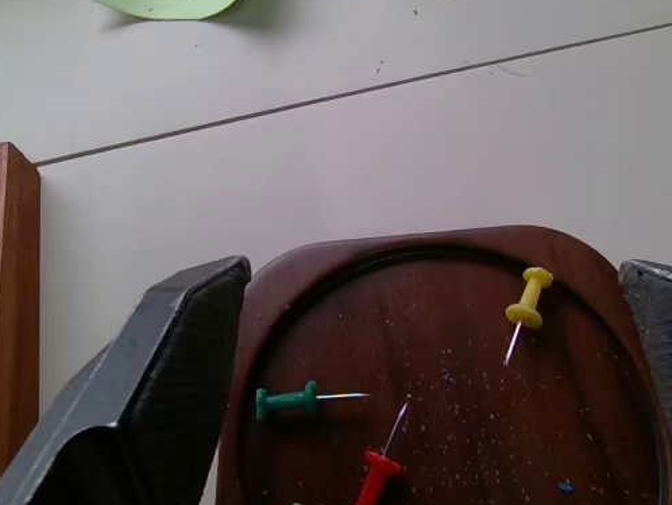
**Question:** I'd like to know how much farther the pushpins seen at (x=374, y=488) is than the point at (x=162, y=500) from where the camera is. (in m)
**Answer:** 0.063 m

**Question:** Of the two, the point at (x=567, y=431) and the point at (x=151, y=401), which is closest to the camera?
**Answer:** The point at (x=151, y=401)

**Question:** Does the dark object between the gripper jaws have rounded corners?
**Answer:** Yes, its visible corners are rounded.

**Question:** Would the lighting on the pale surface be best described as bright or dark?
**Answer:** Bright

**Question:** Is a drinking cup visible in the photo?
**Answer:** No, there is not.

